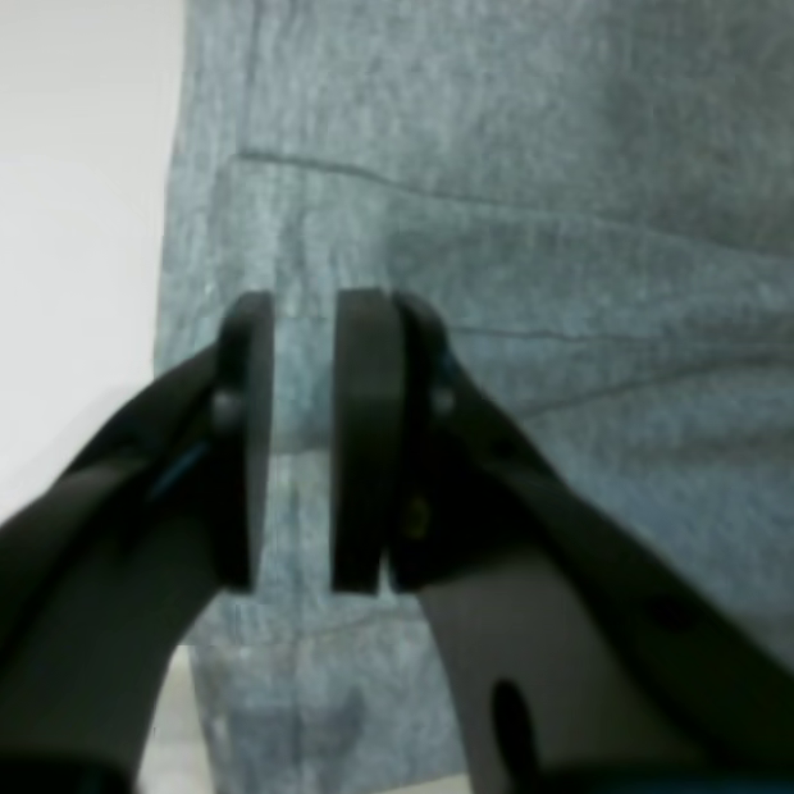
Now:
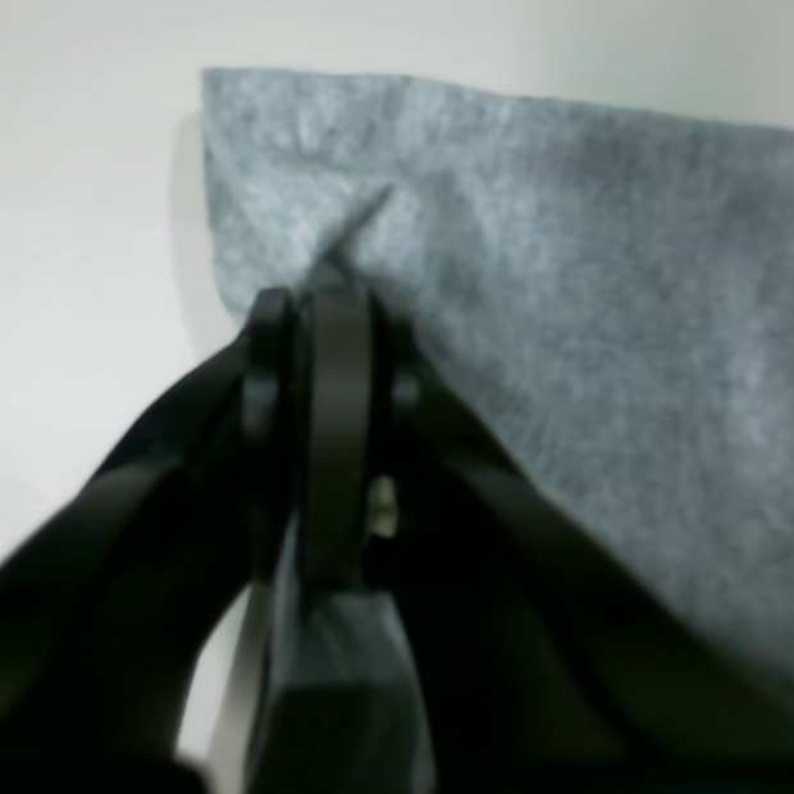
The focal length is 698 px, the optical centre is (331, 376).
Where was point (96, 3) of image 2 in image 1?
out of view
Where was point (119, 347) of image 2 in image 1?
out of view
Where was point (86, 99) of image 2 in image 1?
out of view
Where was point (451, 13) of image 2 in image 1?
out of view
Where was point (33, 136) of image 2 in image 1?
out of view
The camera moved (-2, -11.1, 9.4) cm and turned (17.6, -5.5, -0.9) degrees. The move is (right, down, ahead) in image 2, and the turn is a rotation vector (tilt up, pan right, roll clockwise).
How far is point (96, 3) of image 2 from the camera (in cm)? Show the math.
In image 1: out of view, so can't triangulate
Depth by eye ~ 17.9 cm
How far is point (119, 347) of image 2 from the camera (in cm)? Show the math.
In image 1: out of view, so can't triangulate
Depth by eye ~ 14.8 cm
